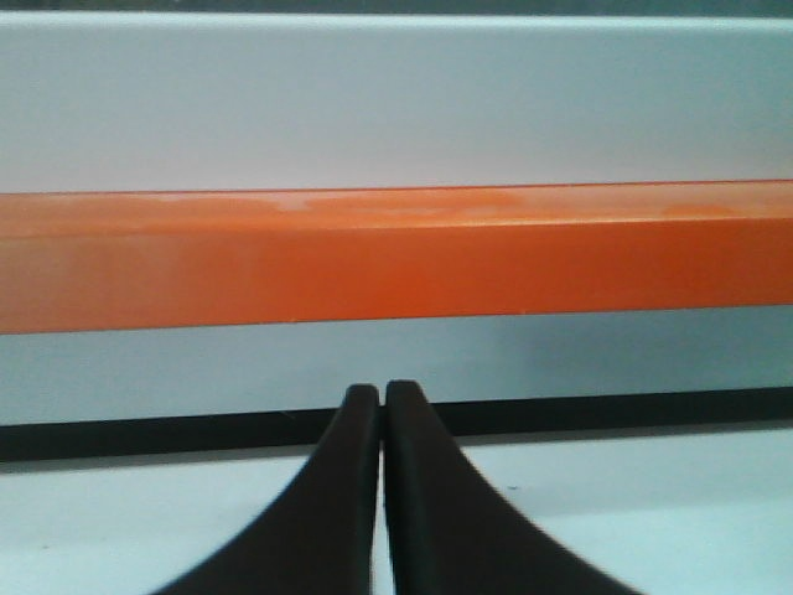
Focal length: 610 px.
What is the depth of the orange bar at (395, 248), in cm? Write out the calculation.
Actual size ≈ 2.8 cm
Endpoints: (394, 190), (397, 316)
Apparent size = √((397 - 394)² + (316 - 190)²) = 126 px
Distance from the camera = focal length × actual size / apparent size = 610 × 2.8 / 126 = 13.6 cm
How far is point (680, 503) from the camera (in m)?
0.163
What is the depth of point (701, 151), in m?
0.146
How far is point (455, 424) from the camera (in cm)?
18.2
